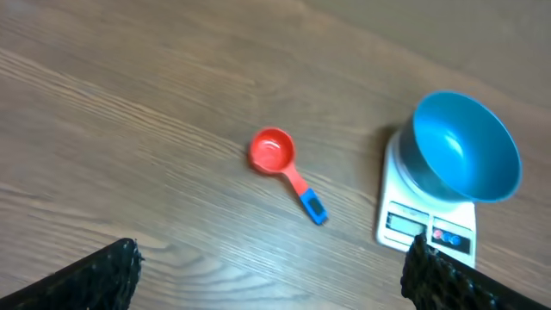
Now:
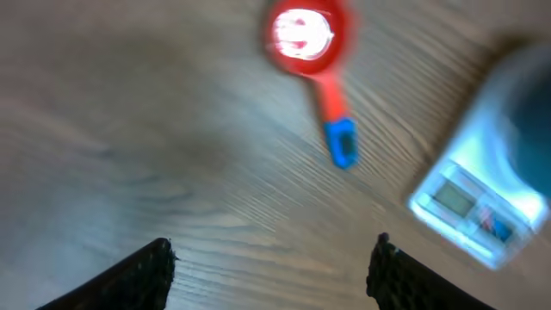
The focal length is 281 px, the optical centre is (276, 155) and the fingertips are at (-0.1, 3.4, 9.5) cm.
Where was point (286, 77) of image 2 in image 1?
[267, 178]
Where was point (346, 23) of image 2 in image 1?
[289, 141]
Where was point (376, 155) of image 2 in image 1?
[341, 212]
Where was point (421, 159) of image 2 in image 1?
[372, 208]
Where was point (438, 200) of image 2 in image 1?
[398, 231]
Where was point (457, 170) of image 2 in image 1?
[398, 206]
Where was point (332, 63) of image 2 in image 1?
[289, 162]
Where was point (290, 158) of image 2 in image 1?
[284, 225]
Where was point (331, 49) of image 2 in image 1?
[286, 156]
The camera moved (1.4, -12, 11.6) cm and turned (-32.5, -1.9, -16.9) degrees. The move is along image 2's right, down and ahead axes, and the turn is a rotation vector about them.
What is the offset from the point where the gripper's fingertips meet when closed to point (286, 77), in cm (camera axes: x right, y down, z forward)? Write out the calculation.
Same point in image 1: (267, 178)
Lens distortion: small
Corrected for the turn = (267, 178) rotated by (32.5, 1.9, 16.9) degrees = (295, 7)
Disparity in y = 7 - 77 = -70 px
Pixels from centre = 7 - 155 = -148 px
Depth = (focal length * move down - pixels from centre * move ahead) / disparity = (281 * (-12) - (-148) * 11.6) / (-70) = (-3372 - (-1716.8)) / (-70) = -1655.2 / (-70) = 23.6 cm
Right of the camera = (x - centre x) * depth / focal length = (286 - 276) * 23.6 / 281 = 0.8 cm
Down from the camera = (y - centre y) * depth / focal length = (77 - 155) * 23.6 / 281 = -6.6 cm
From the fingertips = (right, down, depth) - fingertips = (0.8, -6.6, 23.6) - (-0.1, 3.4, 9.5) = (0.9, -10.0, 14.1) cm
Would closing now pinch that exact spot? no
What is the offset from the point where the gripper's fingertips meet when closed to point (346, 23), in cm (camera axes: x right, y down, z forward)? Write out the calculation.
Same point in image 1: (289, 141)
Lens distortion: small
Corrected for the turn = (289, 141) rotated by (32.5, 1.9, 16.9) degrees = (334, -34)
Disparity in y = -34 - 23 = -57 px
Pixels from centre = -34 - 155 = -189 px
Depth = (focal length * move down - pixels from centre * move ahead) / disparity = (281 * (-12) - (-189) * 11.6) / (-57) = (-3372 - (-2192.4)) / (-57) = -1179.6 / (-57) = 20.7 cm
Right of the camera = (x - centre x) * depth / focal length = (346 - 276) * 20.7 / 281 = 5.2 cm
Down from the camera = (y - centre y) * depth / focal length = (23 - 155) * 20.7 / 281 = -9.7 cm
From the fingertips = (right, down, depth) - fingertips = (5.2, -9.7, 20.7) - (-0.1, 3.4, 9.5) = (5.3, -13.1, 11.2) cm
Would closing now pinch that exact spot? no
